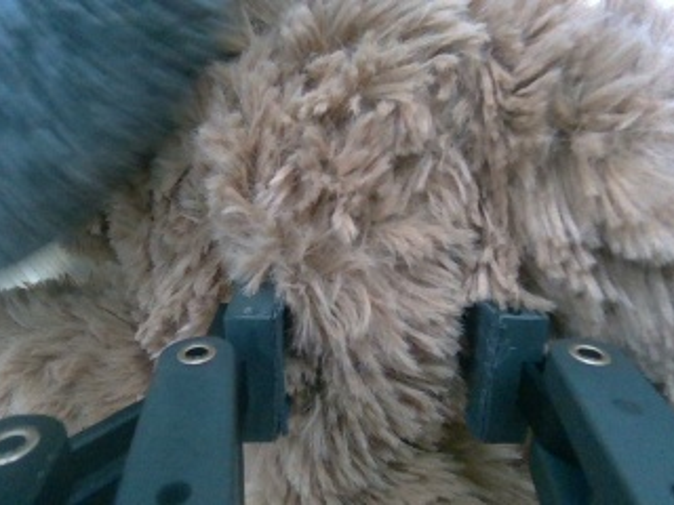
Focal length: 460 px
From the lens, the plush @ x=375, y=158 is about 80 millimeters away.
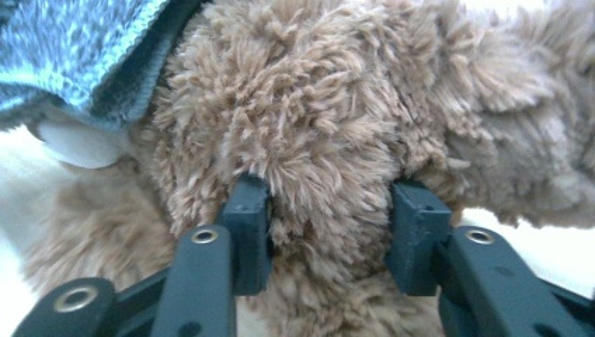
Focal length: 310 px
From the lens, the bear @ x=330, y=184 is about 80 millimeters away.
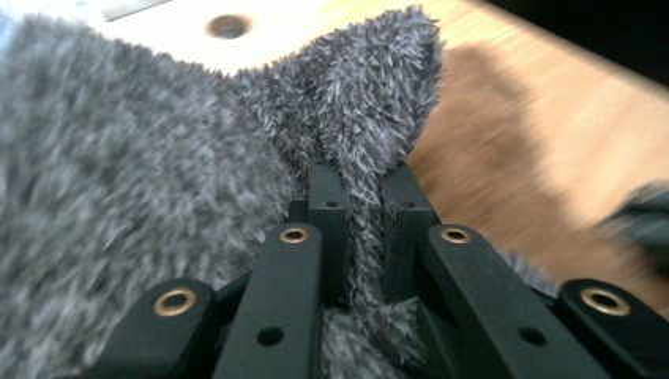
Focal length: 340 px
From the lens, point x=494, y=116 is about 294 millimeters away.
